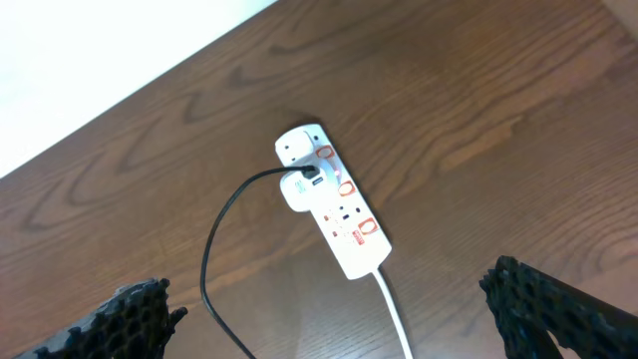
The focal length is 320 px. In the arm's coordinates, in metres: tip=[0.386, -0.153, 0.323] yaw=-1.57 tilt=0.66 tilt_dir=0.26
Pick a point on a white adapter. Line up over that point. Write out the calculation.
White adapter: at (322, 192)
Where the gripper would land: (367, 258)
Error right in the image ≈ -0.049 m
Error up in the image ≈ 0.076 m
Image right, in the arm's axes = (cos(yaw), sin(yaw)) = (cos(-1.57), sin(-1.57)) = (0.001, -1.000)
Image up, in the arm's axes = (-sin(yaw), cos(yaw)) = (1.000, 0.001)
Move = error right · image right + error up · image up = -0.049 · (0.001, -1.000) + 0.076 · (1.000, 0.001) = (0.076, 0.049) m
New position = tip + move = (0.386, -0.153) + (0.076, 0.049) = (0.462, -0.104) m
Length of the move = √(0.076² + 0.049²) = 0.090 m
Lined up to begin with (within 0.02 m)? 0.090 ≥ 0.02, so no
